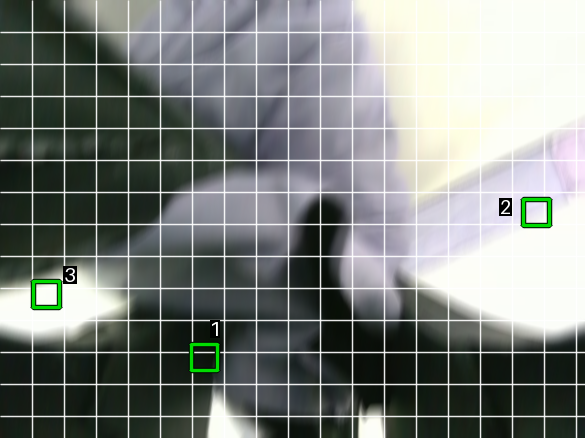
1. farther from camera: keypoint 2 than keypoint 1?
Yes
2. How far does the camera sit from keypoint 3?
Around 6.3 inches
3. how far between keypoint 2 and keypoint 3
Around 9.4 inches
